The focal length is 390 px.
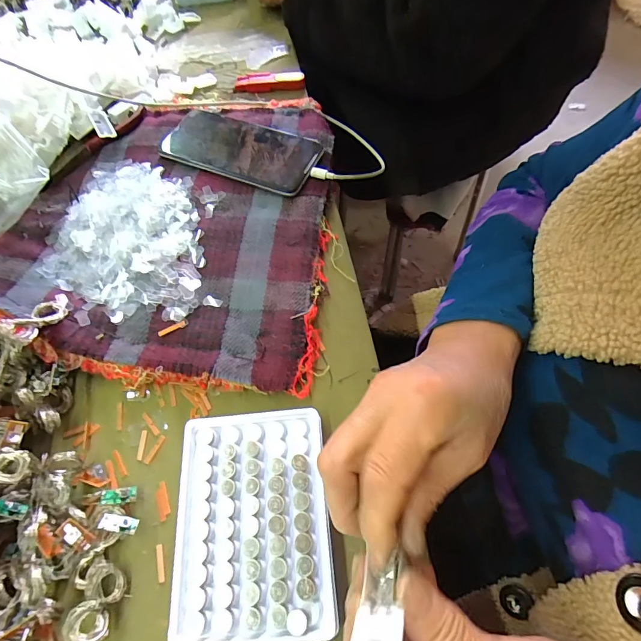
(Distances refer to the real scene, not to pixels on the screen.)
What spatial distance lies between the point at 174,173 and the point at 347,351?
25.8cm

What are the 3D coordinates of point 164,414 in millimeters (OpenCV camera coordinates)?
(-119, 72, 300)

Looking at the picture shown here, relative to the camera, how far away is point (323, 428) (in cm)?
28.8

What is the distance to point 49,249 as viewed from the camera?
355 mm

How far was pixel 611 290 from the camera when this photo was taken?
208 millimetres

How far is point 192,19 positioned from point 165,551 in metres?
0.687

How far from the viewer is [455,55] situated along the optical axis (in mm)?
506

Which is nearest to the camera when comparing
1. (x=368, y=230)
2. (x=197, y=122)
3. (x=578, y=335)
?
(x=578, y=335)

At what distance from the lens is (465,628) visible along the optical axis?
0.535ft

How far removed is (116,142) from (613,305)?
47.3 centimetres

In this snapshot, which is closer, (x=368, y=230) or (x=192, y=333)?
(x=192, y=333)

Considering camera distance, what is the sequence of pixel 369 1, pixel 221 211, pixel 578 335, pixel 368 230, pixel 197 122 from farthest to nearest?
pixel 368 230 → pixel 369 1 → pixel 197 122 → pixel 221 211 → pixel 578 335

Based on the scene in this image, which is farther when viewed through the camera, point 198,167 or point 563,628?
point 198,167

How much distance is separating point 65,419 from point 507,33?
0.639 meters

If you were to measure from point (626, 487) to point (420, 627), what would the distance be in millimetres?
135

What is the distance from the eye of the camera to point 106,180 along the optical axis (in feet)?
1.298

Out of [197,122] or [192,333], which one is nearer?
[192,333]

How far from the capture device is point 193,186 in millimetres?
389

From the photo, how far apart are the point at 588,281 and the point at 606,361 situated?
44 mm

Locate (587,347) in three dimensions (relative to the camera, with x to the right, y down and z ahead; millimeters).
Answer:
(141, 14, 210)

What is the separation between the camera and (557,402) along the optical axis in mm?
237

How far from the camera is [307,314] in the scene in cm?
31.6

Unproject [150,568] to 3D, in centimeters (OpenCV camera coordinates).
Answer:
(-11.1, 16.1, 25.4)
